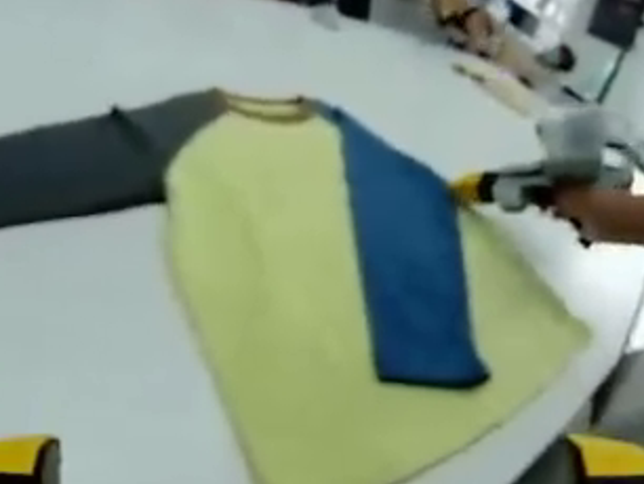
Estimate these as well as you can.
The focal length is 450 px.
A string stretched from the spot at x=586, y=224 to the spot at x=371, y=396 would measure 12.5 inches.
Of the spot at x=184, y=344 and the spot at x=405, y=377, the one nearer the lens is the spot at x=184, y=344.
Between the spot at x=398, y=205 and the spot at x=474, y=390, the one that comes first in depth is the spot at x=474, y=390.
